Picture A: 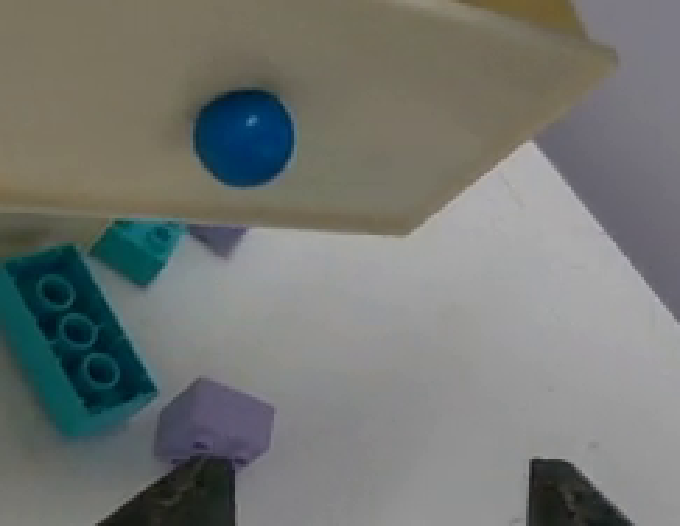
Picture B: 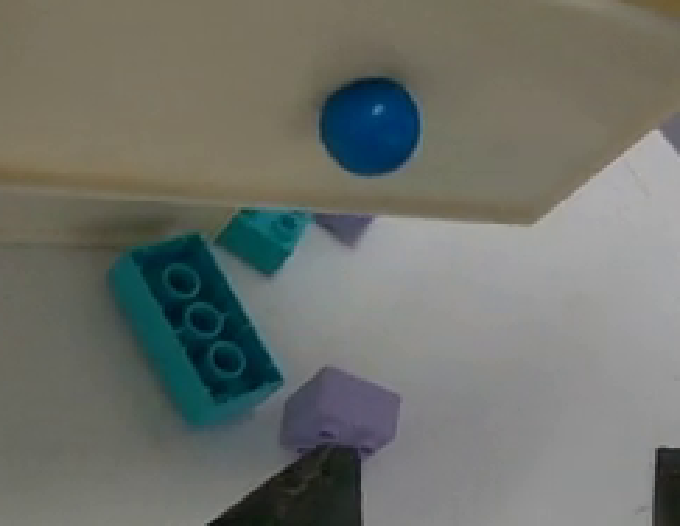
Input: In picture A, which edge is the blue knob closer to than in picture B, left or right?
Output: left
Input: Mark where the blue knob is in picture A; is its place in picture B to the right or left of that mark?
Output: right
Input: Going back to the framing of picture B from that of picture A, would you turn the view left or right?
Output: left
